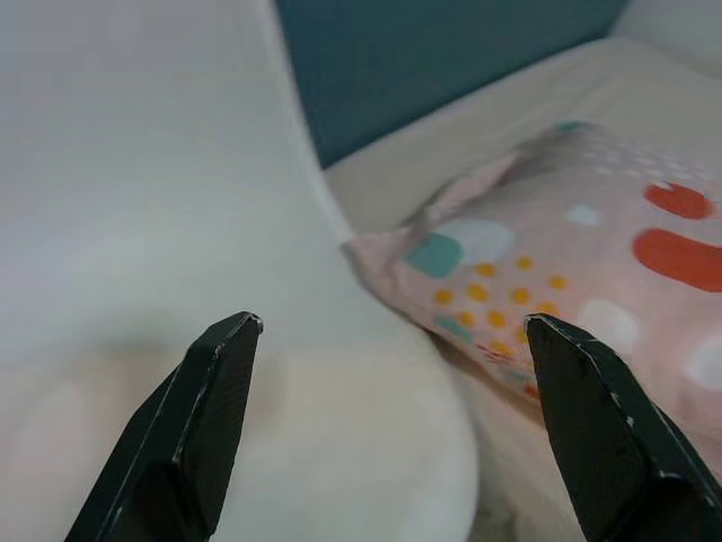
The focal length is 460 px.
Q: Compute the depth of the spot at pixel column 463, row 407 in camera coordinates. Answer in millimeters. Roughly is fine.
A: approximately 389 mm
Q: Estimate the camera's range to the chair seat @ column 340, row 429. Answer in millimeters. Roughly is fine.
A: approximately 366 mm
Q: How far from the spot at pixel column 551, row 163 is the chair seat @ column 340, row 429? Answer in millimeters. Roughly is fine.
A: approximately 321 mm
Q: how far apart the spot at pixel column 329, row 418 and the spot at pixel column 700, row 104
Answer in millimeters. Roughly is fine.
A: approximately 935 mm
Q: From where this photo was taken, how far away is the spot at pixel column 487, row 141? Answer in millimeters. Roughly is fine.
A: approximately 717 mm
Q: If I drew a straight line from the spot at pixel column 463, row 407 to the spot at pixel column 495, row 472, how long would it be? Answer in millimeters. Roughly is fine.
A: approximately 62 mm
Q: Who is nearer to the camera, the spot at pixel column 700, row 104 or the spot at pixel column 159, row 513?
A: the spot at pixel column 159, row 513
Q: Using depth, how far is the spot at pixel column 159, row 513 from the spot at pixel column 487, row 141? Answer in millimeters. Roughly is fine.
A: approximately 726 mm
